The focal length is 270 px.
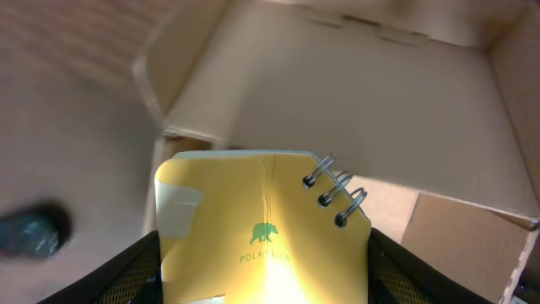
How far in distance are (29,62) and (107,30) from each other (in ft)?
0.244

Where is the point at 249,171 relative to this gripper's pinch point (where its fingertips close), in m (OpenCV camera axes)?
(-0.006, -0.028, 0.005)

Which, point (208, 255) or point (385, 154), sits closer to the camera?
point (208, 255)

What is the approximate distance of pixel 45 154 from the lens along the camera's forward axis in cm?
24.2

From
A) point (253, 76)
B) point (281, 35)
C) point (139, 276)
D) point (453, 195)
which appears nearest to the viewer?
point (139, 276)

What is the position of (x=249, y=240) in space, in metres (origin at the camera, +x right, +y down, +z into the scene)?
(-0.006, 0.031, 0.095)

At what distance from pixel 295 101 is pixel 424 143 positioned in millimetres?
73

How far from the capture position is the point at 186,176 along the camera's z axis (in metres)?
0.096

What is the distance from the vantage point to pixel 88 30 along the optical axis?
0.223 m

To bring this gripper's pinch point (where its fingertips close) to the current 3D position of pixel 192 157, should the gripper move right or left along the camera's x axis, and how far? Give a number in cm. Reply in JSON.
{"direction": "left", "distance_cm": 2.7}

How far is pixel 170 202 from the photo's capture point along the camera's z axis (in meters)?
0.093

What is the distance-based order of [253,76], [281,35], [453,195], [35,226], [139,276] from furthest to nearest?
1. [35,226]
2. [281,35]
3. [253,76]
4. [453,195]
5. [139,276]

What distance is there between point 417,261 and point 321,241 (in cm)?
3.2

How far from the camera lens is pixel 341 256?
0.302ft

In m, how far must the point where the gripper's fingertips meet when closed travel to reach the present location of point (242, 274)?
0.011

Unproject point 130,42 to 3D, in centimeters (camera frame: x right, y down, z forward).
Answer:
(-11.3, -8.9, 22.4)

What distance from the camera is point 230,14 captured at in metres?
0.189

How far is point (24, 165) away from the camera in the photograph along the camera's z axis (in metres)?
0.245

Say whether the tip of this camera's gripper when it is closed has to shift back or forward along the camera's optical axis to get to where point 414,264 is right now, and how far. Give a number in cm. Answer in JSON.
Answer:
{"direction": "back", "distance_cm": 2.7}

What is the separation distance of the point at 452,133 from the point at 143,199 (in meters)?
0.241

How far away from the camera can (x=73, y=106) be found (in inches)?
9.22

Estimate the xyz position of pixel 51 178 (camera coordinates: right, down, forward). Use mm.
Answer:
(-196, 25, 246)

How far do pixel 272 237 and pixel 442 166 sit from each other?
0.102 m

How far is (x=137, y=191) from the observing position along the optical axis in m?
0.244

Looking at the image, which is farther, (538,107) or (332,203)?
(538,107)

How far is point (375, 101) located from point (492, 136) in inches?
2.68

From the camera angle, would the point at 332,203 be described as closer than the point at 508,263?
Yes
